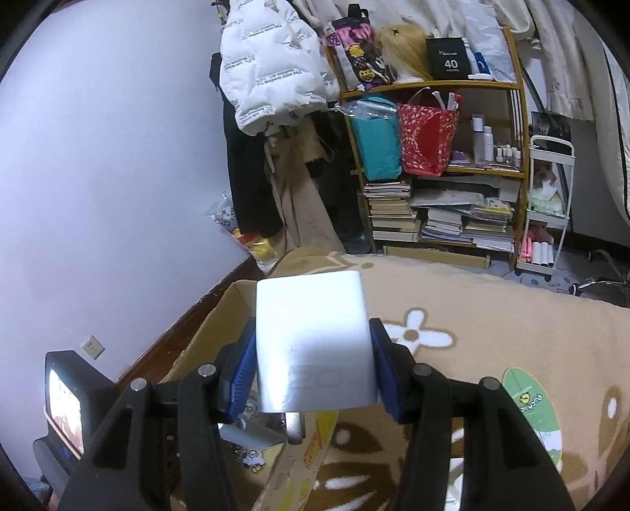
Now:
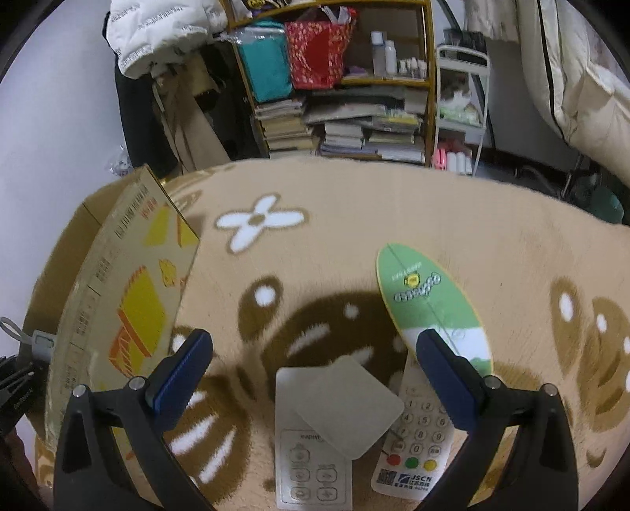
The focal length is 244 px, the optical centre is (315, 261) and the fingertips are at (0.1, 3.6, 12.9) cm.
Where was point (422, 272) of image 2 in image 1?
[531, 393]
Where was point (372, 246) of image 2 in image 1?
[500, 369]
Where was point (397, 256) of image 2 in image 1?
[516, 379]
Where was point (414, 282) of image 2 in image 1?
[525, 400]
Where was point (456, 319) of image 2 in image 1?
[546, 426]
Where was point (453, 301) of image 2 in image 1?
[547, 413]
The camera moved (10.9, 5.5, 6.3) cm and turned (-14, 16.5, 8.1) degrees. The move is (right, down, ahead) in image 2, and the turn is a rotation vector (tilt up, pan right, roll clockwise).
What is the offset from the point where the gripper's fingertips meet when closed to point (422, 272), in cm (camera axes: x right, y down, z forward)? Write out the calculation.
In image 1: (531, 393)
Lens distortion: too large to triangulate
Depth ≈ 17.5 cm
Right of the camera ≈ 8.3 cm
Down from the camera ≈ 0.9 cm
From the fingertips = (right, down, depth) − fingertips = (8.3, 0.9, 17.5) − (0.1, 3.6, 12.9) = (8.2, -2.7, 4.6) cm
Between the fingers? no
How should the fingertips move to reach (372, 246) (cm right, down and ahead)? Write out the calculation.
In image 1: (500, 369)
Lens distortion: too large to triangulate
Depth ≈ 21.7 cm
Right of the camera = (x − centre x) × depth ÷ focal length = (372 − 315) × 21.7 ÷ 244 = 5.1 cm
Down from the camera = (y − centre y) × depth ÷ focal length = (246 − 261) × 21.7 ÷ 244 = -1.3 cm
From the fingertips = (right, down, depth) − fingertips = (5.1, -1.3, 21.7) − (0.1, 3.6, 12.9) = (5.0, -4.9, 8.8) cm
Between the fingers? no
